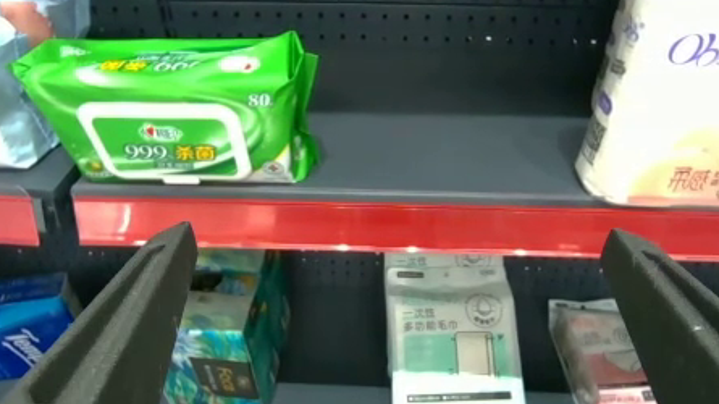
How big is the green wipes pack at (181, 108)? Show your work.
Actual span ≈ 18.3 cm
Opposite edges: (41, 111), (306, 107)
Span in the image = √((306 − 41)² + (111 − 107)²) = 265 px
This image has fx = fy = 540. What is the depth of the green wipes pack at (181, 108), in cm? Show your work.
Depth = focal length × actual span / span in the image = 540 × 18.3 / 265 = 37.3 cm
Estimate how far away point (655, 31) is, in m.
0.34
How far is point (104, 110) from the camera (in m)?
0.36
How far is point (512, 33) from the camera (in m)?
0.61
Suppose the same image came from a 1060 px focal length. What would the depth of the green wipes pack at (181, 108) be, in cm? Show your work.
Depth = focal length × actual span / span in the image = 1060 × 18.3 / 265 = 73.2 cm
